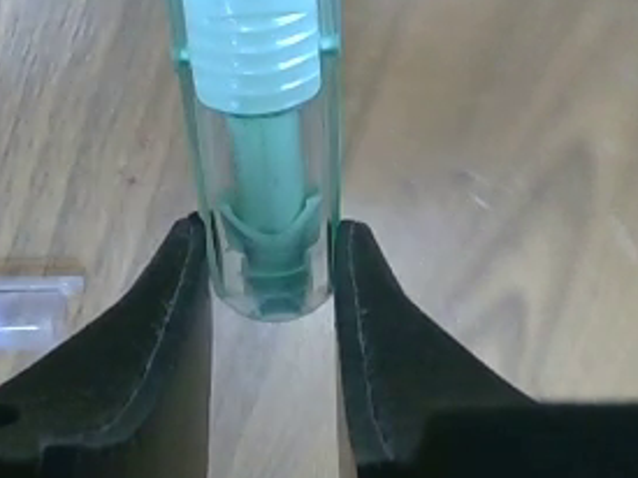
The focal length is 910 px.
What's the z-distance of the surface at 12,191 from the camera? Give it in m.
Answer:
I'd estimate 0.178 meters.
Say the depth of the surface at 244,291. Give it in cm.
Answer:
Roughly 11.3 centimeters.
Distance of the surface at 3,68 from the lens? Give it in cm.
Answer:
Somewhere near 16.8 centimeters.
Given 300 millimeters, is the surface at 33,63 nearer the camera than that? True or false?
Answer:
True.
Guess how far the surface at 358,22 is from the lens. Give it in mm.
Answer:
167 millimeters or so.
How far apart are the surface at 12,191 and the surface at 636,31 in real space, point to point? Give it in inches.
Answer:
Best guess: 4.9 inches.
